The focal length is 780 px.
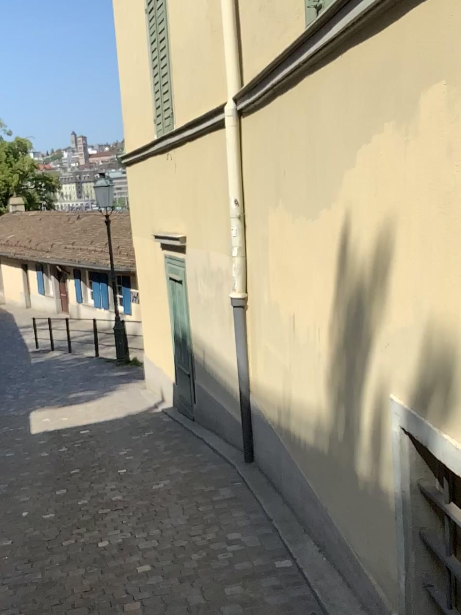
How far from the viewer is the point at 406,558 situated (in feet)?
9.12

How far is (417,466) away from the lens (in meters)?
2.62

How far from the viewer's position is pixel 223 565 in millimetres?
4070

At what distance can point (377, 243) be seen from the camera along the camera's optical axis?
283 cm

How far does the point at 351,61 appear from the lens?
10.1 feet

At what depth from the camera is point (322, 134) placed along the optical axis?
3574mm

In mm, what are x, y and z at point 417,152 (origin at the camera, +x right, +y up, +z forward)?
(568, 470, 2387)

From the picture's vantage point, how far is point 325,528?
13.3ft

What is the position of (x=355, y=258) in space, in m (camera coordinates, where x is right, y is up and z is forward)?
(0.50, 0.19, 3.11)

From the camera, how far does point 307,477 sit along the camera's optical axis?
14.0 ft

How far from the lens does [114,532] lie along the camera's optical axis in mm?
4866

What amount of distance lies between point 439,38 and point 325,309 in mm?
1592

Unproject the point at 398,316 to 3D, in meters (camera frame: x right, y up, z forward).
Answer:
(0.57, -0.03, 2.61)
